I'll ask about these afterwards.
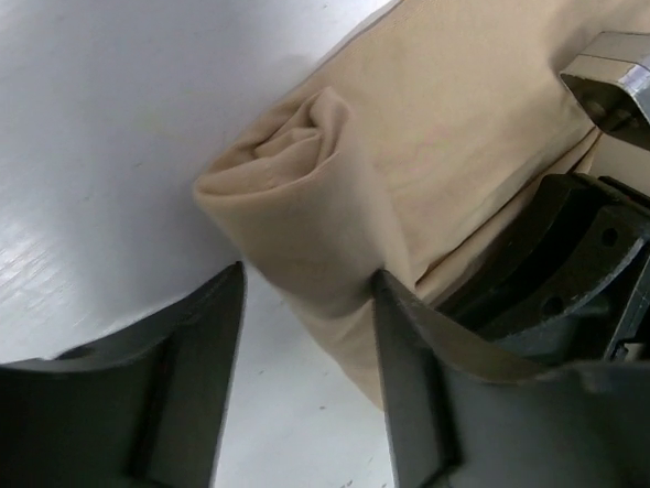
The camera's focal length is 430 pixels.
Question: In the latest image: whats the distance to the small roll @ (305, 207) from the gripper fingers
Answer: roughly 3.3 centimeters

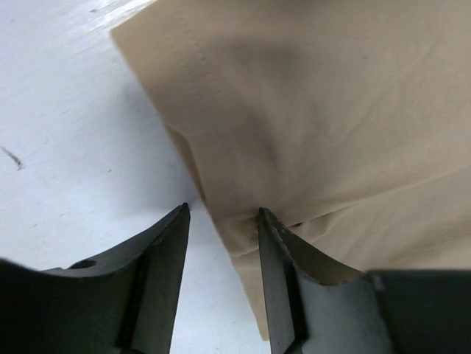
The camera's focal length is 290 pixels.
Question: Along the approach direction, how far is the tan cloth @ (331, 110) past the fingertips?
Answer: 2.8 centimeters forward.

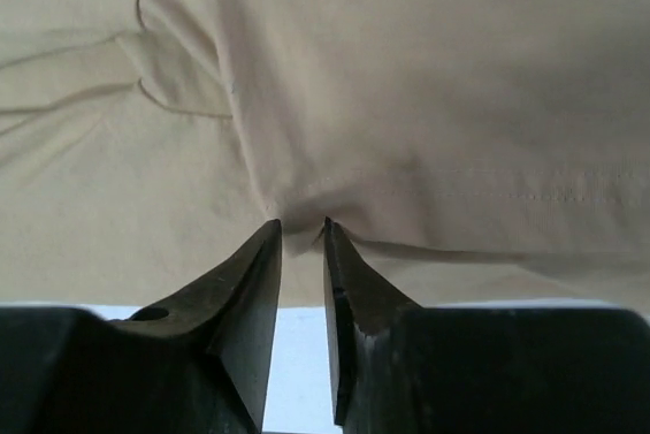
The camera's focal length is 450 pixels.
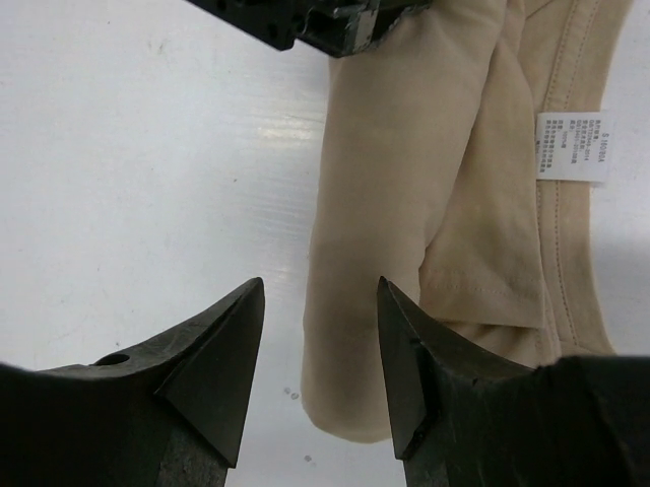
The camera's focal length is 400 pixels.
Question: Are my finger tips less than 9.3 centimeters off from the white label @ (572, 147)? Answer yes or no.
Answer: No.

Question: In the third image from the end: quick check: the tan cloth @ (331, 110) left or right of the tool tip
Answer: Right.

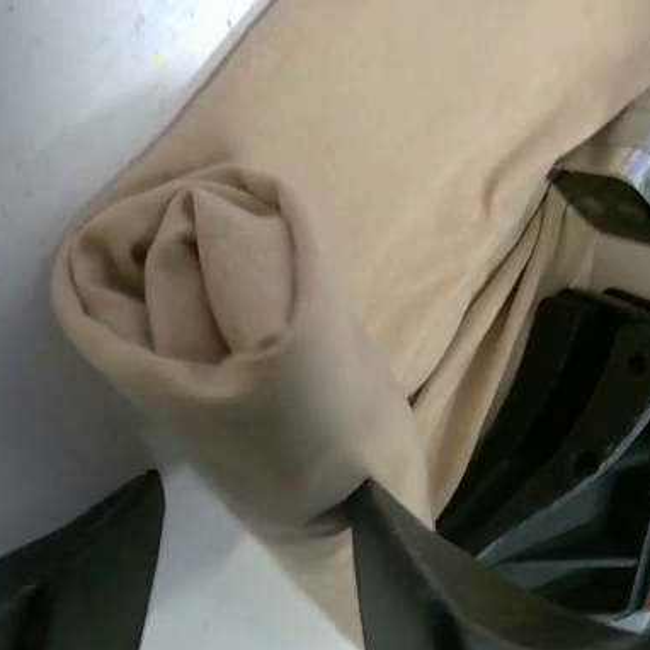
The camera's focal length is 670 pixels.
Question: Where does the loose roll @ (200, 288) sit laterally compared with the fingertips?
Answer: 0.7 centimeters left to line up with the loose roll @ (200, 288).

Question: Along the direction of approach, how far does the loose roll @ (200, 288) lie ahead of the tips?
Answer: 0.6 centimeters ahead.

